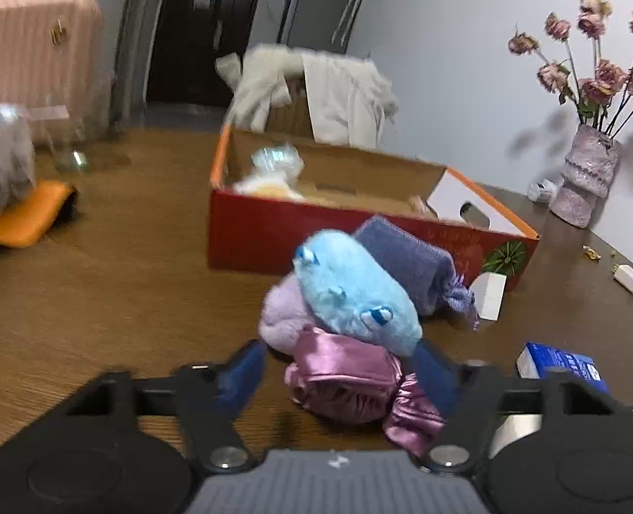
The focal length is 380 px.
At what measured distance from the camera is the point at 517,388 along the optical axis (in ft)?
0.282

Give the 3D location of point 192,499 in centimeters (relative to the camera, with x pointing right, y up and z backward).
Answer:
(-2.0, -3.8, -4.9)

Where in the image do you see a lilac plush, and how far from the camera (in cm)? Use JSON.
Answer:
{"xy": [281, 315], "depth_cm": 22.5}

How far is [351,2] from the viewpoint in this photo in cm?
261.8

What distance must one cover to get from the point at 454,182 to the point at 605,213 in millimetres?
586

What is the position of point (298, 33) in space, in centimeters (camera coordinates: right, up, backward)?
(-17.6, 183.1, -271.9)

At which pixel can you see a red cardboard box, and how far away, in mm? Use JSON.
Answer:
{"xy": [291, 230], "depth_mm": 300}

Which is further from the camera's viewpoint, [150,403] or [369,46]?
[369,46]

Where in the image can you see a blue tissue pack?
(562, 363)

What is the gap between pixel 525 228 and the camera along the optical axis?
0.376m

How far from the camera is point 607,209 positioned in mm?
748

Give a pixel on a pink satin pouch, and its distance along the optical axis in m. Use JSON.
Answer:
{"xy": [342, 380], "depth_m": 0.167}

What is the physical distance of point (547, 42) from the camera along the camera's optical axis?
915mm

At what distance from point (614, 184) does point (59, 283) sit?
1087 mm

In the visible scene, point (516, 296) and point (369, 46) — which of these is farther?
point (369, 46)

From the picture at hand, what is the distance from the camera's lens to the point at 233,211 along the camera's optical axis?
11.10 inches

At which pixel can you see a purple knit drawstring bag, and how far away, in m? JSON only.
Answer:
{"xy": [410, 265], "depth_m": 0.270}

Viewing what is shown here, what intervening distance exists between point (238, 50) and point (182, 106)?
100.1 cm

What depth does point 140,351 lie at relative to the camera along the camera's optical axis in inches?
8.48

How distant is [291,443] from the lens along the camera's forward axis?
186 millimetres

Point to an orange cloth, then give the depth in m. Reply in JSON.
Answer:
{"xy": [21, 215], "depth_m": 0.288}

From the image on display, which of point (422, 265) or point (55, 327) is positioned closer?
point (55, 327)

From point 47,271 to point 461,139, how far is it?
148.0cm
